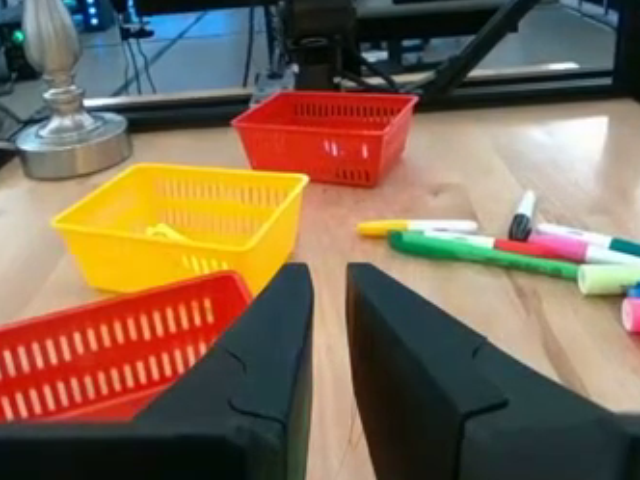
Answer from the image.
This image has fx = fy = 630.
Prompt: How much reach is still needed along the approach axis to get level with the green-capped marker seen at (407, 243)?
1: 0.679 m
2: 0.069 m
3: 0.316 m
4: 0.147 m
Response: 3: 0.316 m

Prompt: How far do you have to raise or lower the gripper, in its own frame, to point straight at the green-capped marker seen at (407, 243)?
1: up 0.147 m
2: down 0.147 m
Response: 2: down 0.147 m

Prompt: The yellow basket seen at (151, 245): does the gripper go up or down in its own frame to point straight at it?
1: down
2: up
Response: 1: down

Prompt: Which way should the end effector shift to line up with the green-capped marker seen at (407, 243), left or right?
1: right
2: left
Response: 1: right

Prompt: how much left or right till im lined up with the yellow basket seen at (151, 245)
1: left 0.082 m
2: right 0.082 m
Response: 1: left 0.082 m

